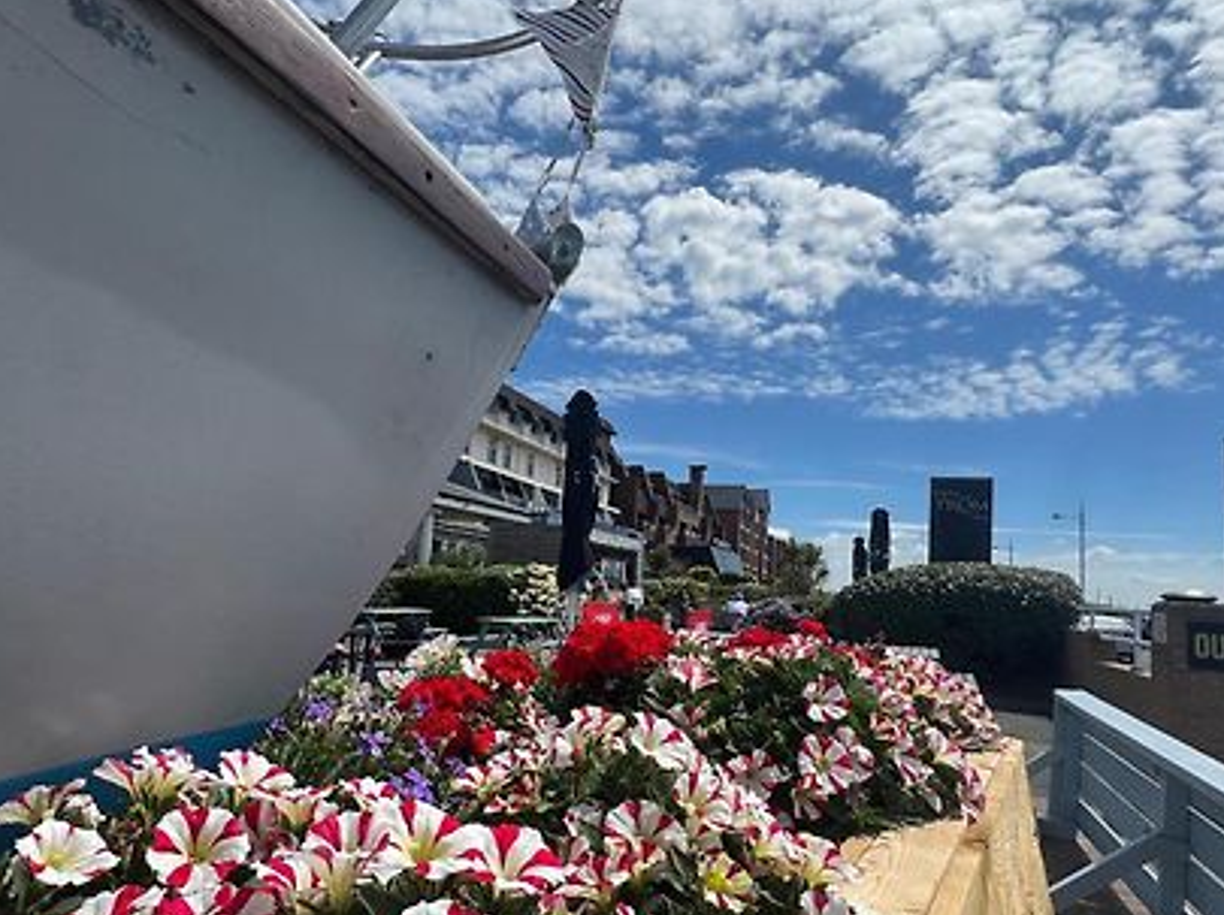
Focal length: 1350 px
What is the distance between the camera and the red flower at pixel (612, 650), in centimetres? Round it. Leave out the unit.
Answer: 119
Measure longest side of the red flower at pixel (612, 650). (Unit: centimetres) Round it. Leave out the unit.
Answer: 11
